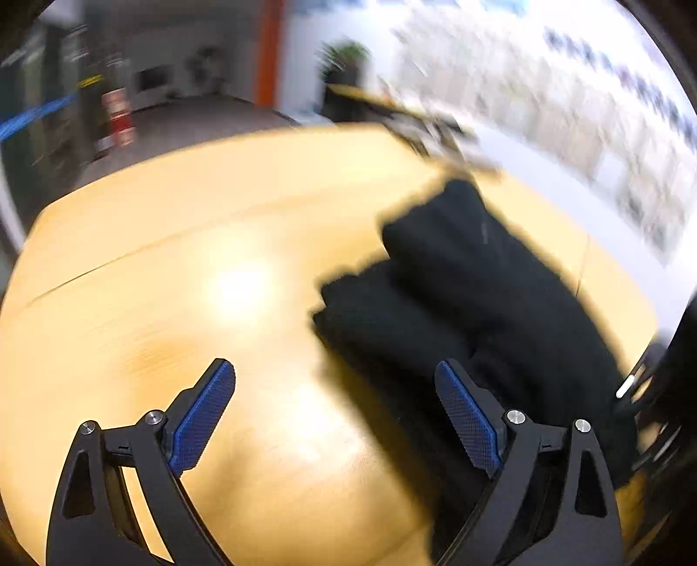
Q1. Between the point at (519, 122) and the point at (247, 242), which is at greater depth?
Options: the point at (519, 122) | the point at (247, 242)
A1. the point at (519, 122)

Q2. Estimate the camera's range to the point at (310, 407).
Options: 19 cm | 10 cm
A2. 19 cm

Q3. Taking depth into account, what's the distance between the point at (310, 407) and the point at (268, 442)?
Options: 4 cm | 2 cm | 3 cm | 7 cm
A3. 4 cm

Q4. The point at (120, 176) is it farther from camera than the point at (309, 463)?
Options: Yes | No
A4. Yes

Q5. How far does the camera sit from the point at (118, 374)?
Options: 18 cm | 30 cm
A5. 18 cm

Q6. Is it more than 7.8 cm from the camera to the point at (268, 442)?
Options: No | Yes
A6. Yes

